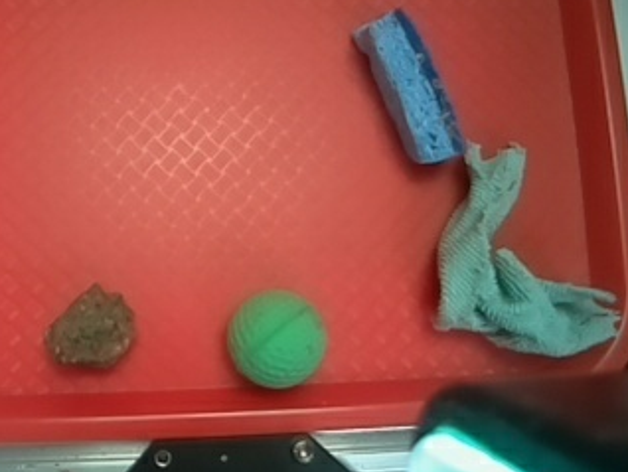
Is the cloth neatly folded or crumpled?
The cloth is crumpled.

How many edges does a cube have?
Twelve edges

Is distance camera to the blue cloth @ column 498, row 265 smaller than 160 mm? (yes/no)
no

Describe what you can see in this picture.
A red tray holds a blue sponge, a crumpled blue-green cloth, a green ball and a rough brown lump, with part of the gripper showing at the bottom edge.

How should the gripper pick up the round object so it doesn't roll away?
Centre the jaws on either side of the ball and close them slowly and evenly.

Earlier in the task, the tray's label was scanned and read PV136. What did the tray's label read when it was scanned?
The tray's label read PV136.

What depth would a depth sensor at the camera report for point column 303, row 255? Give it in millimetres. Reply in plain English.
Its depth is about 300 mm.

